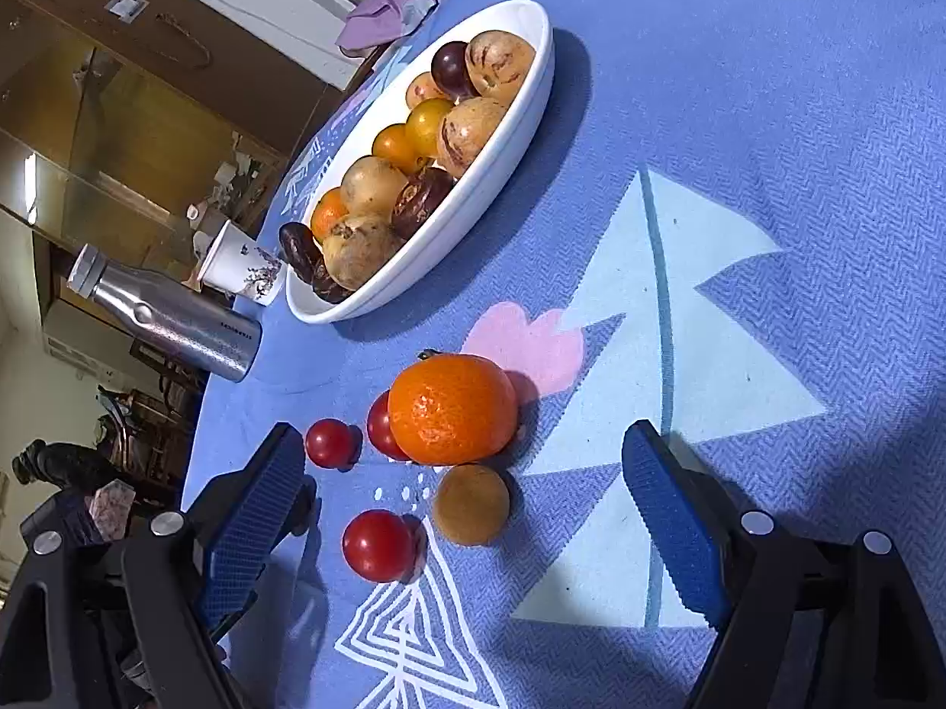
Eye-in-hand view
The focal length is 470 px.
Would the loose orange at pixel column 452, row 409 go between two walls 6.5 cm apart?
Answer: yes
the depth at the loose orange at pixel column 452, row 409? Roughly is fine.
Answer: approximately 15 cm
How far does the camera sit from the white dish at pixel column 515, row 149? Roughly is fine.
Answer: approximately 20 cm
